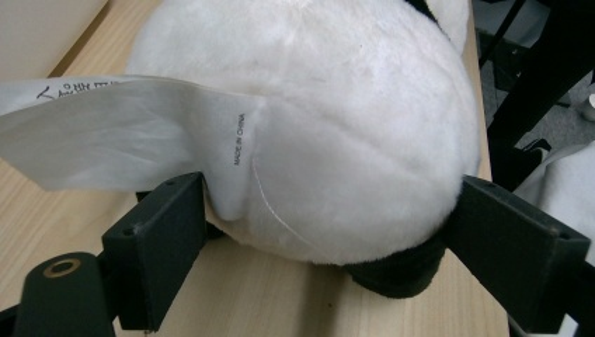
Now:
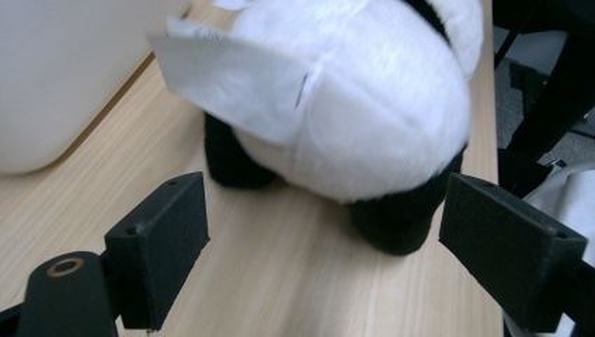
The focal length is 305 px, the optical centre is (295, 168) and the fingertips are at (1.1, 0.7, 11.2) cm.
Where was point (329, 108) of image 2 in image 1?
[286, 163]
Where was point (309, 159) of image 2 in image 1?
[269, 234]
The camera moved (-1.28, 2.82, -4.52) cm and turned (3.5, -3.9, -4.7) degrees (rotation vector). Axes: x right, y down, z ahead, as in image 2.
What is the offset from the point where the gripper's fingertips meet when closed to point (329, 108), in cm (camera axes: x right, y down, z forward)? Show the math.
Same point in image 1: (286, 163)
Lens distortion: small
Corrected for the turn = (286, 163) rotated by (-3.5, 3.9, 4.7) degrees = (306, 182)
Shift in y = 182 - 108 = 74 px
Pixels from centre = 182 - 168 = 14 px
Depth = (focal length * move down - pixels from centre * move ahead) / shift = (305 * 2.82 - 14 * (-4.52)) / 74 = (860.1 - (-63.28)) / 74 = 923.38 / 74 = 12.5 cm
Right of the camera = (x - centre x) * depth / focal length = (329 - 295) * 12.5 / 305 = 1.4 cm
Down from the camera = (y - centre y) * depth / focal length = (108 - 168) * 12.5 / 305 = -2.5 cm
From the fingertips = (right, down, depth) - fingertips = (1.4, -2.5, 12.5) - (1.1, 0.7, 11.2) = (0.3, -3.2, 1.3) cm
Between the fingers? no
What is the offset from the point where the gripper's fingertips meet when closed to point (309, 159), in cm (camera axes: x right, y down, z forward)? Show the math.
Same point in image 1: (269, 234)
Lens distortion: small
Corrected for the turn = (269, 234) rotated by (-3.5, 3.9, 4.7) degrees = (283, 252)
Shift in y = 252 - 159 = 93 px
Pixels from centre = 252 - 168 = 84 px
Depth = (focal length * move down - pixels from centre * move ahead) / shift = (305 * 2.82 - 84 * (-4.52)) / 93 = (860.1 - (-379.68)) / 93 = 1239.78 / 93 = 13.3 cm
Right of the camera = (x - centre x) * depth / focal length = (309 - 295) * 13.3 / 305 = 0.6 cm
Down from the camera = (y - centre y) * depth / focal length = (159 - 168) * 13.3 / 305 = -0.4 cm
From the fingertips = (right, down, depth) - fingertips = (0.6, -0.4, 13.3) - (1.1, 0.7, 11.2) = (-0.5, -1.1, 2.1) cm
Between the fingers? no
